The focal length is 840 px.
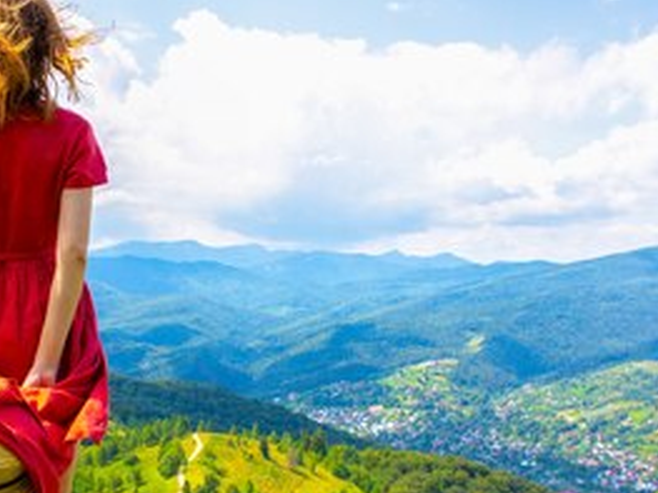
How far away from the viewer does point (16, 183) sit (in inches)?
163

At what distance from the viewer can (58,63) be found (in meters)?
4.19

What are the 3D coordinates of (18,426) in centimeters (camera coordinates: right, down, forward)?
(-138, 79, 353)

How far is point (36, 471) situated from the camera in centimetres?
353

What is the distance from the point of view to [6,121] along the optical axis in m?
4.12

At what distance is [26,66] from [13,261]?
0.98 metres

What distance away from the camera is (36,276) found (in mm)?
4188

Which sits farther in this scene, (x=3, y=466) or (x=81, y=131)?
(x=81, y=131)

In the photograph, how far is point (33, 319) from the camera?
4.10 m

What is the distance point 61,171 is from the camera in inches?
166

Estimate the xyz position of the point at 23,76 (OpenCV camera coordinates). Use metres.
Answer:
(-1.48, -0.83, 4.01)

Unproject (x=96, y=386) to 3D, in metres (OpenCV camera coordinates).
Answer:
(-1.20, 0.71, 4.18)

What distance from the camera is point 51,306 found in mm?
3987

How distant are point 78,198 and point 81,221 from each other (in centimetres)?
11

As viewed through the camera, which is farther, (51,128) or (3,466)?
(51,128)

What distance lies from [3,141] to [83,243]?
664 millimetres

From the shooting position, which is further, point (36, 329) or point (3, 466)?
point (36, 329)

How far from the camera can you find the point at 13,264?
4.20 metres

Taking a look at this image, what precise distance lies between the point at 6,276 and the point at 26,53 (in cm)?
111

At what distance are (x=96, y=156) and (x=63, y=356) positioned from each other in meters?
1.05

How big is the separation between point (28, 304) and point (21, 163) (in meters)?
0.71
